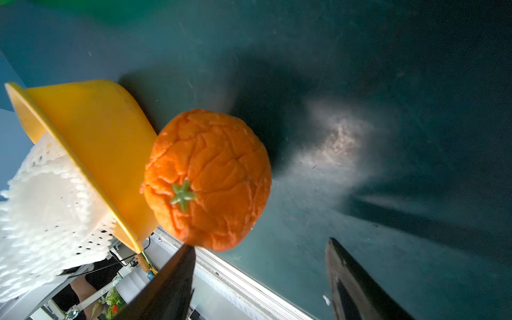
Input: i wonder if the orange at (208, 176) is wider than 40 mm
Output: Yes
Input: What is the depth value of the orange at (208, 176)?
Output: Roughly 79 mm
